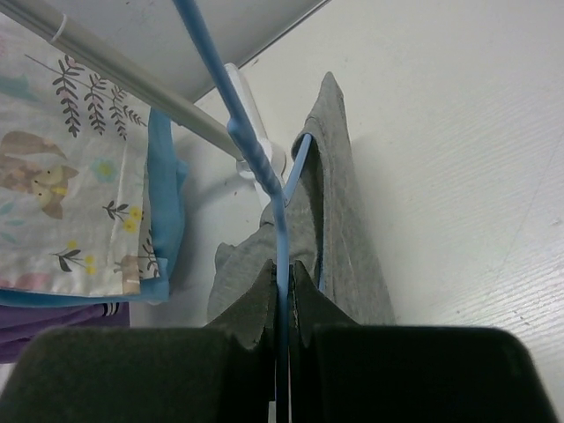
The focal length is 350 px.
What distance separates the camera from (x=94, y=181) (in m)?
0.31

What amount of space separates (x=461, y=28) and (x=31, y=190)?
43.3 cm

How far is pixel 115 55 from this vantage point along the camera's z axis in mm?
266

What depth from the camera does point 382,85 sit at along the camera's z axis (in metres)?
0.39

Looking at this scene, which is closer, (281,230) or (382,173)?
(281,230)

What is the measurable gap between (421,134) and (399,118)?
3.2cm

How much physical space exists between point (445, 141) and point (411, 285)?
0.14 metres

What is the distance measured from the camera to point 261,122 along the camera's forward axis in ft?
1.53

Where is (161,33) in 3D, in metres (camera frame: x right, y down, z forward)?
(-0.186, -0.270, 0.513)

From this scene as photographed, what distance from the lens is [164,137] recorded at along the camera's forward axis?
0.41 meters

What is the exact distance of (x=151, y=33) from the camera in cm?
50.9

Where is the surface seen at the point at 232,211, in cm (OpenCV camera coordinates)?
(-7.0, -0.4, 44.9)

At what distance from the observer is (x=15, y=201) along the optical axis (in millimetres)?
252

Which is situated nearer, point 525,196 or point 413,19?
point 525,196

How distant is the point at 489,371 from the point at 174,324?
0.46 metres

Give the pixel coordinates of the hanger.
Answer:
(251, 145)

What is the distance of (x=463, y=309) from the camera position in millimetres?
283

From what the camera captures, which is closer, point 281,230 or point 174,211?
point 281,230

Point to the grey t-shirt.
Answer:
[348, 239]
